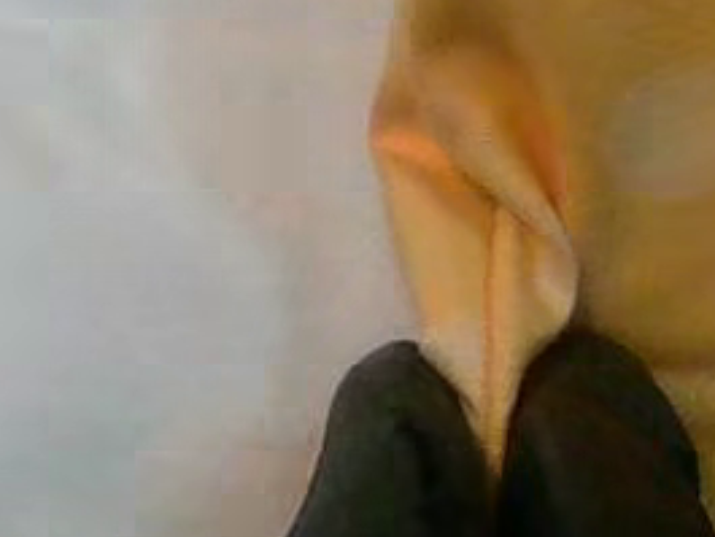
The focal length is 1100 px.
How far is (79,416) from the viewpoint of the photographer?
112mm

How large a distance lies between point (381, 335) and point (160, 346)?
2.5 cm

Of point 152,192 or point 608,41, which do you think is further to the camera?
point 152,192

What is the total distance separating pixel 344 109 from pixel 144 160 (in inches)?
0.95

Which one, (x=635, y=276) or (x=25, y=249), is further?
(x=25, y=249)

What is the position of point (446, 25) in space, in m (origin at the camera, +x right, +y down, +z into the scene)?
(0.008, -0.022, 0.099)

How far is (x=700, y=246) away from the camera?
8.5cm

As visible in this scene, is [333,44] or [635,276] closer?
[635,276]

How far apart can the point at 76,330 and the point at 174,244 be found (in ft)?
0.045

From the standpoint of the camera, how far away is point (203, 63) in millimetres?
118

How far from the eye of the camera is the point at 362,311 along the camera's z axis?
4.00 inches

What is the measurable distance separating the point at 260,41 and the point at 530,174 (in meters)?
0.039

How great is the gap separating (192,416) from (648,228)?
0.049 metres

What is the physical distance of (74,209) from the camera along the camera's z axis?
118 mm

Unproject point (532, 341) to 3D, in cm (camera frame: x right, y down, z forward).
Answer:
(1.4, 0.6, 8.6)

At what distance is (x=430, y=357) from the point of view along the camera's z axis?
9.0 cm

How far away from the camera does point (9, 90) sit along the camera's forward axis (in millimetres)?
125

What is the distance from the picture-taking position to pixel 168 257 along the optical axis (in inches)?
4.44

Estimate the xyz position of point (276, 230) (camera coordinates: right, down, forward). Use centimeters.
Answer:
(-0.8, -0.4, 10.8)

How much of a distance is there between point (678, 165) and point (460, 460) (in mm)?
29

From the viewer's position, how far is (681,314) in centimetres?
8.7
